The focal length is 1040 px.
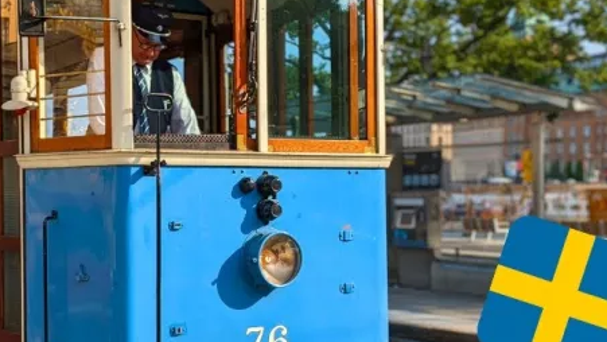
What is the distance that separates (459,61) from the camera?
20.8 metres

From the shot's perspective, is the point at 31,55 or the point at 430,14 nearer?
the point at 31,55

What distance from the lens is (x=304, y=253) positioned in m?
4.93

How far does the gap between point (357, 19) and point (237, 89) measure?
81cm

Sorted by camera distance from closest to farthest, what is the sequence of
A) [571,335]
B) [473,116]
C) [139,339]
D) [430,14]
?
1. [139,339]
2. [571,335]
3. [473,116]
4. [430,14]

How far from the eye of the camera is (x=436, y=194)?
15551 mm

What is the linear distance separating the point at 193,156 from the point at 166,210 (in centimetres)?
28

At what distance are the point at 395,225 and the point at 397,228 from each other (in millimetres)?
59

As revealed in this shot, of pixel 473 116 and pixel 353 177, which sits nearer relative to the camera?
pixel 353 177

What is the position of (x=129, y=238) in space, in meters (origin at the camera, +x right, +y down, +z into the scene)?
(-0.74, 0.29, 4.39)

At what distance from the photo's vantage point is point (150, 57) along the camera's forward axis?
5078mm

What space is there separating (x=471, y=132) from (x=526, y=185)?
102 ft

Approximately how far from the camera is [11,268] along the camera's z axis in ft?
16.6

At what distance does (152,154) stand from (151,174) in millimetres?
88

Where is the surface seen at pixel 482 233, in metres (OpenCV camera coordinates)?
(5.17, 1.81, 30.73)

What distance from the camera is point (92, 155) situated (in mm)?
4507

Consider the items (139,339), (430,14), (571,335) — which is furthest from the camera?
(430,14)

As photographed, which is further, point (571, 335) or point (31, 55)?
point (571, 335)

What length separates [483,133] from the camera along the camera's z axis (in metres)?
71.2

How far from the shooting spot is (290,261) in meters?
4.85

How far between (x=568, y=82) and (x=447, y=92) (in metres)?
9.52

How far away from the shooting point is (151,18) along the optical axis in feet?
16.5

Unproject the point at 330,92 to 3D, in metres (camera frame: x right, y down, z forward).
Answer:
(0.13, -0.40, 5.21)
